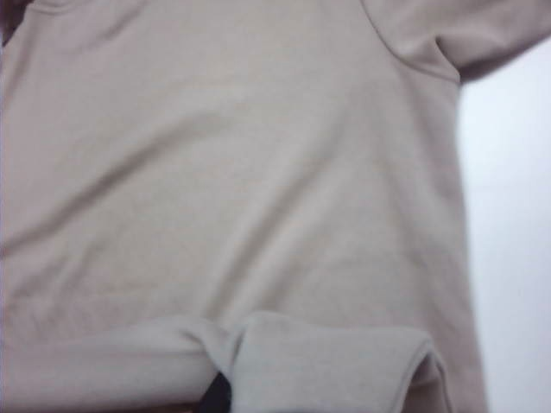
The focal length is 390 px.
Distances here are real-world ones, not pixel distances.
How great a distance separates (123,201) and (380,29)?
22.1cm

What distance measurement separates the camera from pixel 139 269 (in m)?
0.290

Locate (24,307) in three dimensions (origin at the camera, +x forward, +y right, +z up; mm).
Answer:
(350, -221, -89)

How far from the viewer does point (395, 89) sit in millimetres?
215

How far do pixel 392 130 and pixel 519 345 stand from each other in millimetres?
117

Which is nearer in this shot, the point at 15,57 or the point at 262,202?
the point at 262,202

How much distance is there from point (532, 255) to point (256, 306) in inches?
5.70

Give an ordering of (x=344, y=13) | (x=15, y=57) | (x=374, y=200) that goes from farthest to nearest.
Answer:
1. (x=15, y=57)
2. (x=344, y=13)
3. (x=374, y=200)

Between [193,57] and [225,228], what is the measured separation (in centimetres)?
14.0

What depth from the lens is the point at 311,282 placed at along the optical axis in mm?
221

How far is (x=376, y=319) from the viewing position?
199 mm

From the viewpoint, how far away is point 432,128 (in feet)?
0.660

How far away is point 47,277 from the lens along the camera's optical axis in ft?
1.123

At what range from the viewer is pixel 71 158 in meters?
0.355

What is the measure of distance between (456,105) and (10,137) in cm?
43.5

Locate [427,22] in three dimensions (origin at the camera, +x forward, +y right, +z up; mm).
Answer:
(214, 83, 100)

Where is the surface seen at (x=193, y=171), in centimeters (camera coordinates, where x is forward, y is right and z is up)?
(28.0, -5.8, 2.5)

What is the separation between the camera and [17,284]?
0.361 metres

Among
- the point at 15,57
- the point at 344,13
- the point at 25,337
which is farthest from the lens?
the point at 15,57

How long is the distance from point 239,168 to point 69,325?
0.630 feet

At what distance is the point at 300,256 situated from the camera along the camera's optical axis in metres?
0.227

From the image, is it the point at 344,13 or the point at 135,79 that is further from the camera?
the point at 135,79

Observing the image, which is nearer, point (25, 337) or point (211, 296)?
point (211, 296)
